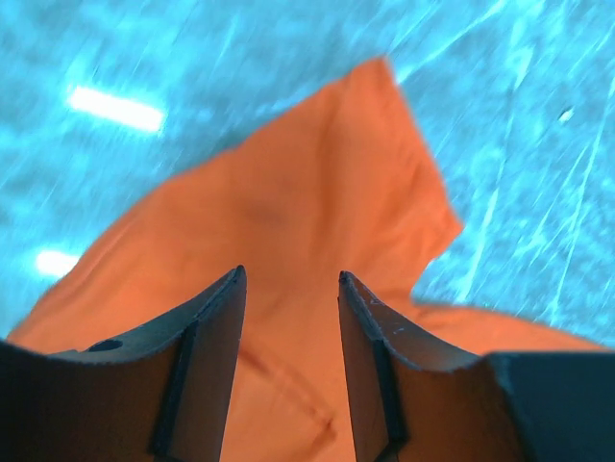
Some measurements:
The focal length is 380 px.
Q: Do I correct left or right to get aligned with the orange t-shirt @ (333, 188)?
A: right
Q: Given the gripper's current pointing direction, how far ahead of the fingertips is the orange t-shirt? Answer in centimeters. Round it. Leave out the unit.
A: 11
